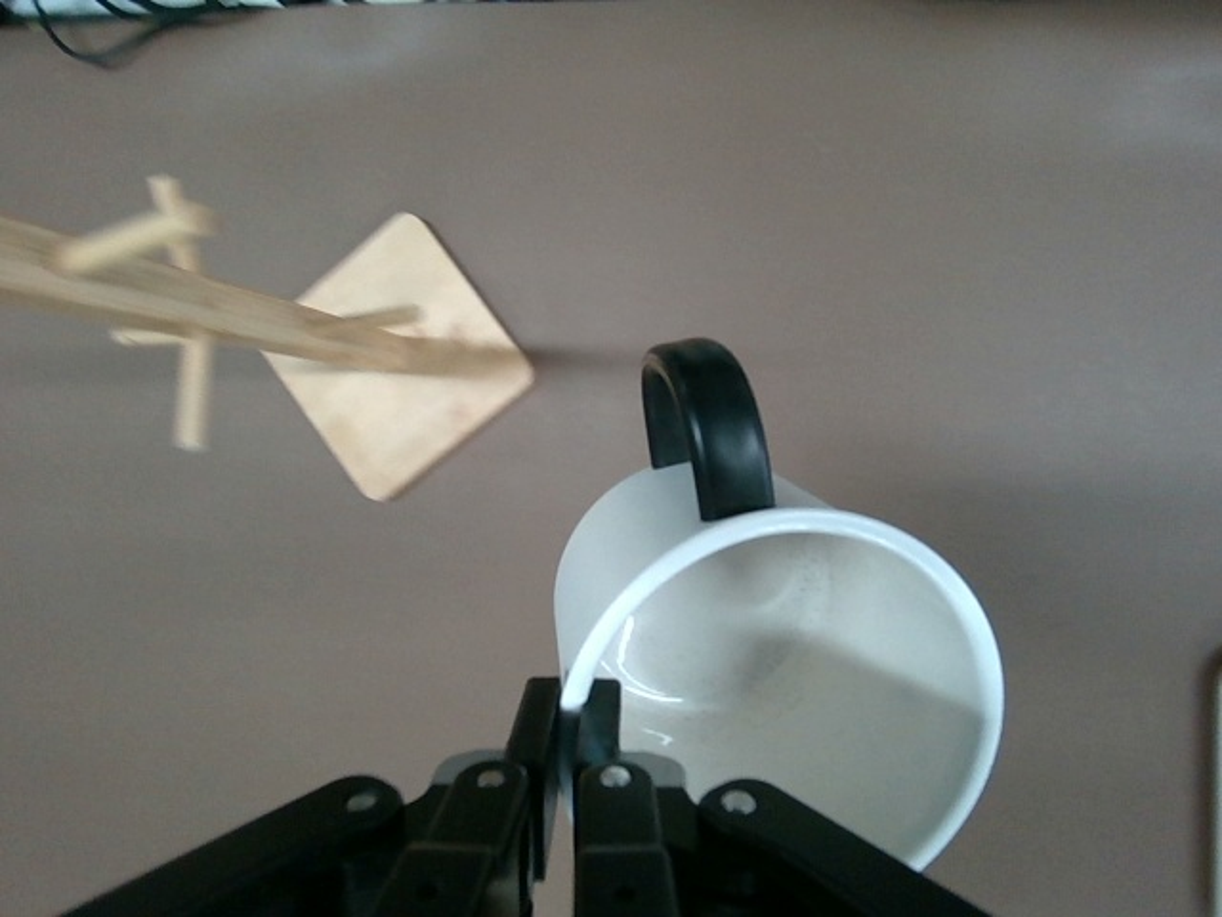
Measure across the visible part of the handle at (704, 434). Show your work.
Physical size ≈ 3.9 cm
Edges: (686, 341), (721, 517)
Apparent size = sqrt((721 - 686)^2 + (517 - 341)^2) = 179 px
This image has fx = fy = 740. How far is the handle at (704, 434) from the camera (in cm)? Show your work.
Distance from the camera = focal length * physical size / apparent size = 740 * 3.9 / 179 = 16.1 cm
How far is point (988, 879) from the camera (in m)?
0.52
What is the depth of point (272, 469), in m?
0.58
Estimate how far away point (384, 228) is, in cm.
56.1
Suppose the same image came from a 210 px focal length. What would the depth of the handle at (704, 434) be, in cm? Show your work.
Distance from the camera = focal length * physical size / apparent size = 210 * 3.9 / 179 = 4.6 cm
